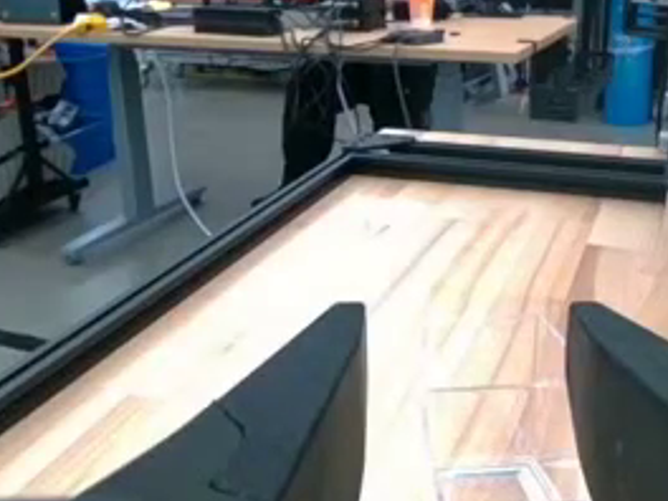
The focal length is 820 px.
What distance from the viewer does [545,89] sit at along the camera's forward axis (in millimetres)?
2228

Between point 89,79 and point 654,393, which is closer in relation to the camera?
point 654,393

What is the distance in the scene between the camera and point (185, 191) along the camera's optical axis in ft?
11.110

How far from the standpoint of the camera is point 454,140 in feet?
2.942

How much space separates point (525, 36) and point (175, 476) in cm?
225.8

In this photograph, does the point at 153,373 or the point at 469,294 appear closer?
the point at 153,373

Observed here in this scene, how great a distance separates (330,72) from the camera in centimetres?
235.6

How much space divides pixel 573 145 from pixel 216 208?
2437 millimetres

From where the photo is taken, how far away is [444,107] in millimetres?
2520

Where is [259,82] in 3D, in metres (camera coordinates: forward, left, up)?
(4.918, 0.441, 1.013)

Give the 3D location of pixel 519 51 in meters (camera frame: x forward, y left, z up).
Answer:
(1.985, -0.463, 0.494)

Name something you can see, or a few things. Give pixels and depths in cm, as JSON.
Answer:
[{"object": "container", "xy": [504, 499], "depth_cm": 37.0}]

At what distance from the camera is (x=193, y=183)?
11.314ft

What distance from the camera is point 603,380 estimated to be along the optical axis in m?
0.088

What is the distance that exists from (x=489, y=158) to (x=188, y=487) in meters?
0.782

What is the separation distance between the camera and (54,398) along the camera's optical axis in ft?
1.550

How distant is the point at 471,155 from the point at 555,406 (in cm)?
43.2

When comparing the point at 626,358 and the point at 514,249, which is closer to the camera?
the point at 626,358
